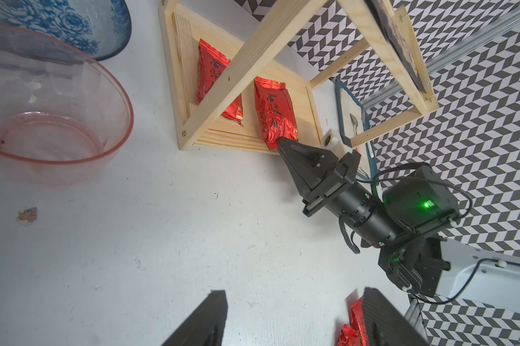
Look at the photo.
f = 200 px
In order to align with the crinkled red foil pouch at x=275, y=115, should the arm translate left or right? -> left
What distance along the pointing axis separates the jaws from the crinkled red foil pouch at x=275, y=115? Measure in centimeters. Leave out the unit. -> 24.0
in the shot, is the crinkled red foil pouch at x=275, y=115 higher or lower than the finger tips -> higher
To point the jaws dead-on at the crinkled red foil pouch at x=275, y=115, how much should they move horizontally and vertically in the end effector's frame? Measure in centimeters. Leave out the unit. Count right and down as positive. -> -1.4, -3.9
